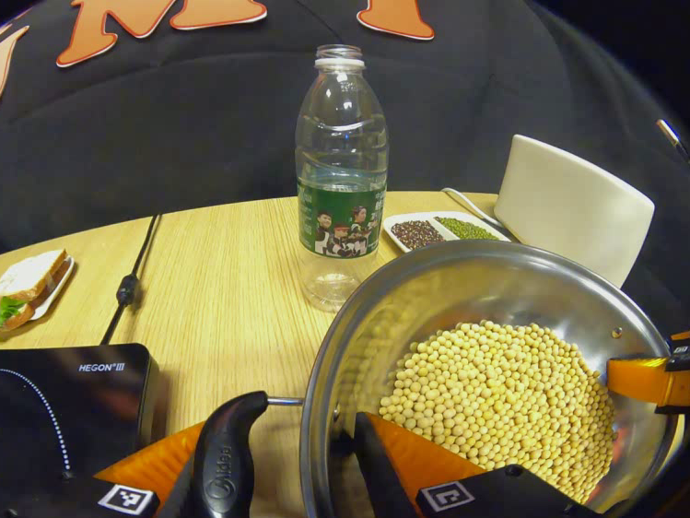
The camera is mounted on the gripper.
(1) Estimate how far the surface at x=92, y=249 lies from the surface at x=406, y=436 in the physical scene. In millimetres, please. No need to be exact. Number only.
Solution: 464
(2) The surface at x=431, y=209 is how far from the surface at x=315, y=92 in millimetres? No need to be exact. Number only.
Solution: 311
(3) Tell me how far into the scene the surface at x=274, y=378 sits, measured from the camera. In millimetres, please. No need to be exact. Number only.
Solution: 183
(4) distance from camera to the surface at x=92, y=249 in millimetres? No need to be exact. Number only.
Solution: 317
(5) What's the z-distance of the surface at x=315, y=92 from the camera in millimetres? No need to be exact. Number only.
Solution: 157
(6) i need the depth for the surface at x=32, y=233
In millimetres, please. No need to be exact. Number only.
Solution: 363
